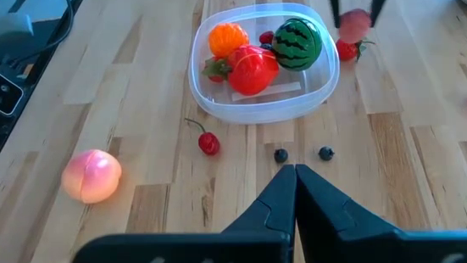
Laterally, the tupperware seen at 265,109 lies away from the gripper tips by 16mm left.
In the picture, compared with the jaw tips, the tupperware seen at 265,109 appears higher.
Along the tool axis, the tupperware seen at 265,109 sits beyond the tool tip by 199mm.
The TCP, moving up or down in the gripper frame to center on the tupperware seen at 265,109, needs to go 32mm down.
